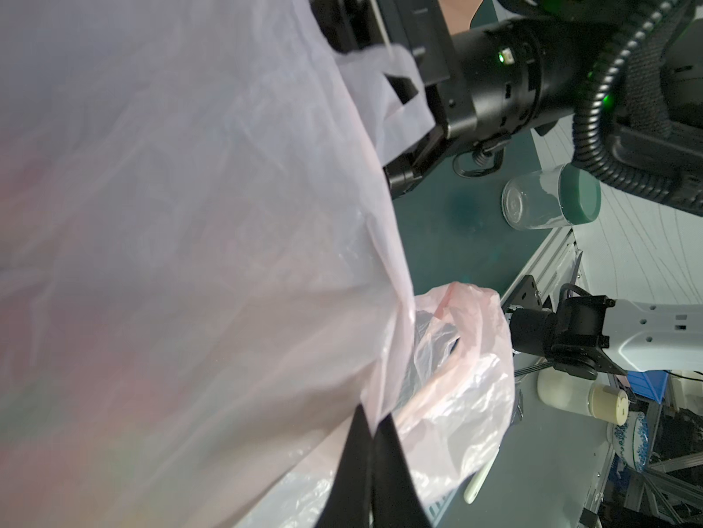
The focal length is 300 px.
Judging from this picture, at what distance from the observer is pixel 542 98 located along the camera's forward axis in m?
0.134

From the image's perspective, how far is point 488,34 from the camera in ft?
0.428

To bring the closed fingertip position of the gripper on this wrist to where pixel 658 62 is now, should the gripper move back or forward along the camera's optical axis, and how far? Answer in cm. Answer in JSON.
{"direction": "forward", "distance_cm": 2.3}

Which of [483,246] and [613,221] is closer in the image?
[483,246]

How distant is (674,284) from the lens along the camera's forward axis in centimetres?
51.8

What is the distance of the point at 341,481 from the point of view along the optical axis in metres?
0.069

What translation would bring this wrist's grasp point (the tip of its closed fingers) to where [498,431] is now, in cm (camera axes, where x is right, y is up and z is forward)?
(6.4, -2.5, 4.2)

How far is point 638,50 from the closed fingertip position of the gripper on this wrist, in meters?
0.180

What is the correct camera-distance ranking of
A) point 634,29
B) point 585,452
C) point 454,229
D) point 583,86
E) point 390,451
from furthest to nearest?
point 585,452
point 454,229
point 583,86
point 634,29
point 390,451

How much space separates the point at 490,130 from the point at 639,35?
0.063m

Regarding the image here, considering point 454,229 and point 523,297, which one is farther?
point 523,297

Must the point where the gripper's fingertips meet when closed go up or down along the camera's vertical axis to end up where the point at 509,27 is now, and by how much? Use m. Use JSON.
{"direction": "up", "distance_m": 0.154}

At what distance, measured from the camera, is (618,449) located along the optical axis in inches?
25.56

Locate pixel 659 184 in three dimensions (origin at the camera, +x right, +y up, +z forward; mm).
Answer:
(156, 38, 138)

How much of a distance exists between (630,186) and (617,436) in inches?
31.50

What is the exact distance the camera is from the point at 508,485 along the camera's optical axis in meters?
0.454

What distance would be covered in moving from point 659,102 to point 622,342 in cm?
28.0

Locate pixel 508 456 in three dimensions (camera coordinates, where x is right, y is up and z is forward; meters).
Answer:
(0.249, -0.283, 0.455)

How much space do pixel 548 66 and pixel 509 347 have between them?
0.410 feet

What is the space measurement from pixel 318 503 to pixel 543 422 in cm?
53.2

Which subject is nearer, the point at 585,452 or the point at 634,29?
the point at 634,29

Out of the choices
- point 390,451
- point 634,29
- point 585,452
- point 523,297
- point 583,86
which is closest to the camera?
point 390,451

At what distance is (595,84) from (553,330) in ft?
1.105

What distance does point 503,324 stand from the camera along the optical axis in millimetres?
139

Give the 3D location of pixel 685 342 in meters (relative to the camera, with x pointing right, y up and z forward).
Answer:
(0.322, -0.070, 0.264)

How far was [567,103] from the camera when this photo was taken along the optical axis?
0.140 meters

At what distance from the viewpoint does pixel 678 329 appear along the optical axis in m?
0.272
